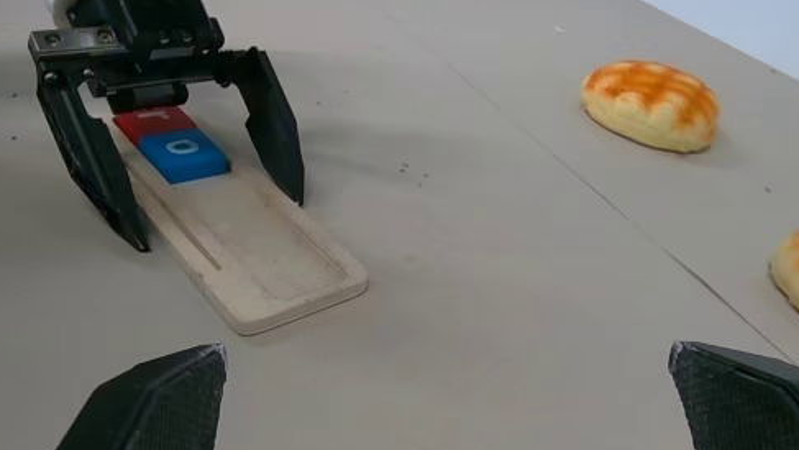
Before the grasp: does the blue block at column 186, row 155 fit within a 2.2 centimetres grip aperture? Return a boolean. False
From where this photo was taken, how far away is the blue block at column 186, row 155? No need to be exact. 30 centimetres.
